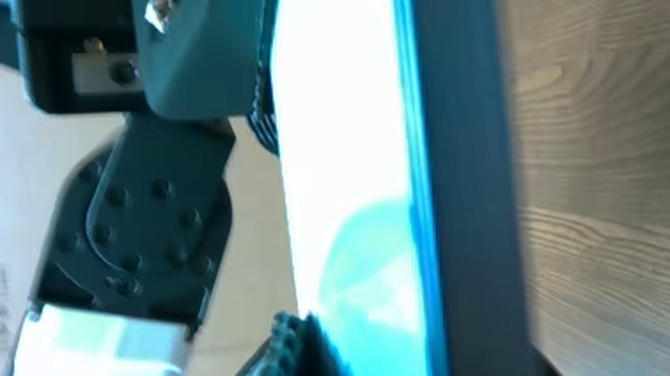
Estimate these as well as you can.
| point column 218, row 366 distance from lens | 87.2 cm |
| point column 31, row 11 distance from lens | 13.1 cm |
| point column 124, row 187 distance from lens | 20.0 cm |
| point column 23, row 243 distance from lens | 85.3 cm |
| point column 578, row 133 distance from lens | 43.0 cm |
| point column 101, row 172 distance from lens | 20.1 cm |
